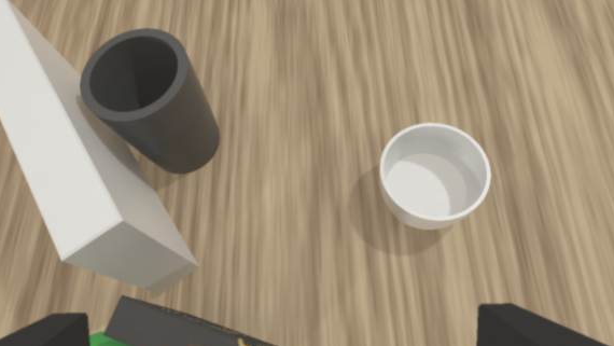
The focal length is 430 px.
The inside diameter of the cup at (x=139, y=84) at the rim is 4.0 centimetres.
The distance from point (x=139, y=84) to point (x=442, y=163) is 15.7 centimetres.
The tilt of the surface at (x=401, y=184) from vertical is 90°.
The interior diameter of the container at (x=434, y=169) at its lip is 4.4 centimetres.
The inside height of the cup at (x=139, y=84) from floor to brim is 5.9 centimetres.
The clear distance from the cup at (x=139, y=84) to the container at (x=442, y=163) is 8.6 centimetres.
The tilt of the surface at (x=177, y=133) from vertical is 3°.
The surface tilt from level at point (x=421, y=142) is 82°.
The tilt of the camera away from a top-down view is 24°.
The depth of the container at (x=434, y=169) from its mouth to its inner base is 2.4 centimetres.
